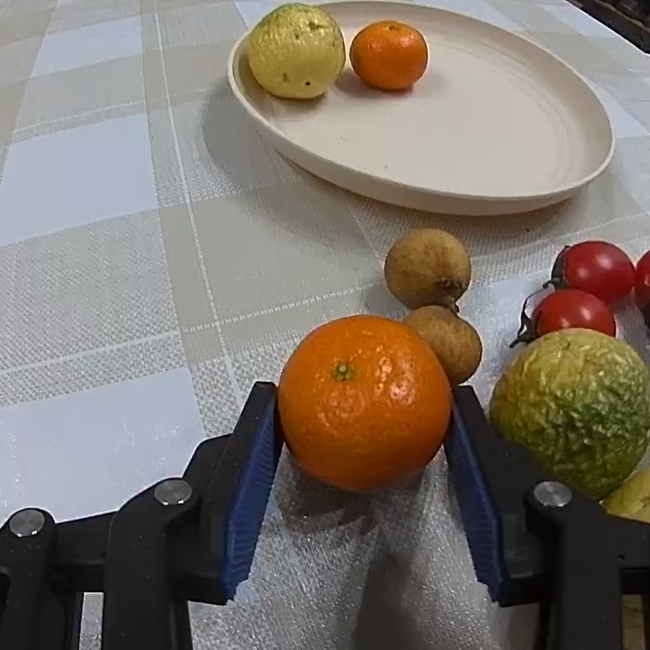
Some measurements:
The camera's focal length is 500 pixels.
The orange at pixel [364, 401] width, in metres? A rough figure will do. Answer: 0.04
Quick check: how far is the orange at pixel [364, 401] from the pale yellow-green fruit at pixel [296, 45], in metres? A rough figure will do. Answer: 0.20
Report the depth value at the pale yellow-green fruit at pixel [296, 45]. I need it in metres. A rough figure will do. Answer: 0.24
